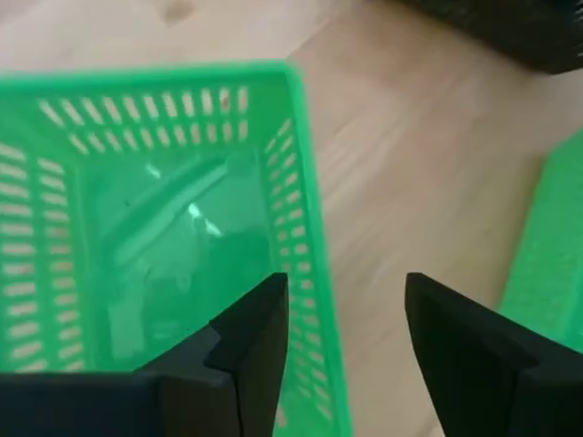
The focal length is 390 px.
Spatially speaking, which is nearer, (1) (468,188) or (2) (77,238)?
(2) (77,238)

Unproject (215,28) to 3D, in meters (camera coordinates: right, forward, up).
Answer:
(-0.039, 0.205, 0.098)

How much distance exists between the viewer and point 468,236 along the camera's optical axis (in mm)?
221

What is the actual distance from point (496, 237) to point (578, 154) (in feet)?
0.20

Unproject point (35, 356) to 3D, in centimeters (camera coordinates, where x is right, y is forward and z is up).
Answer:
(-9.3, 14.6, -5.0)

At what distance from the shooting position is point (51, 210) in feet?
0.55

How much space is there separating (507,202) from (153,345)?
0.685 feet

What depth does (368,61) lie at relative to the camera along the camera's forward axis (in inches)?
8.60

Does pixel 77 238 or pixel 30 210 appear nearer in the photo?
pixel 30 210

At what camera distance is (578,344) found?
22.3 cm

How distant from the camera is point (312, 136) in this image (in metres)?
0.21

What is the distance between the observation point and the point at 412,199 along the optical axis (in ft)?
0.71

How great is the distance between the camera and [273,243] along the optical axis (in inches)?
7.81

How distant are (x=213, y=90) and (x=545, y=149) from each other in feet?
0.67

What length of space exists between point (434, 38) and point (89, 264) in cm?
22.1

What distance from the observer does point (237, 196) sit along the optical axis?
0.652 ft

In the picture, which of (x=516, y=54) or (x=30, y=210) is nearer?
(x=30, y=210)

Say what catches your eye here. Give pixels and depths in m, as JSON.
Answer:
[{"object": "green basket", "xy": [136, 219], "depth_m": 0.190}]
